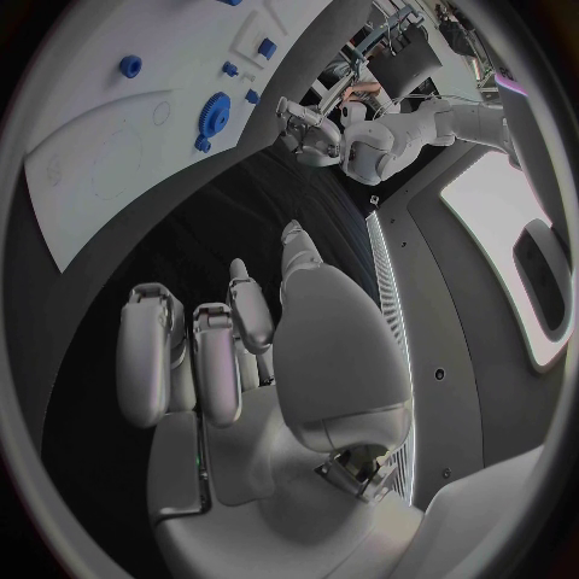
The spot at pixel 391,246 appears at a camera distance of 207 cm.
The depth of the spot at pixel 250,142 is 43 cm.
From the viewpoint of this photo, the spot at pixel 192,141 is 18 cm away.
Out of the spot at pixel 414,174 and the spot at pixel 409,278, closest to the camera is the spot at pixel 409,278.
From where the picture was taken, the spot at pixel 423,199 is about 182 cm away.
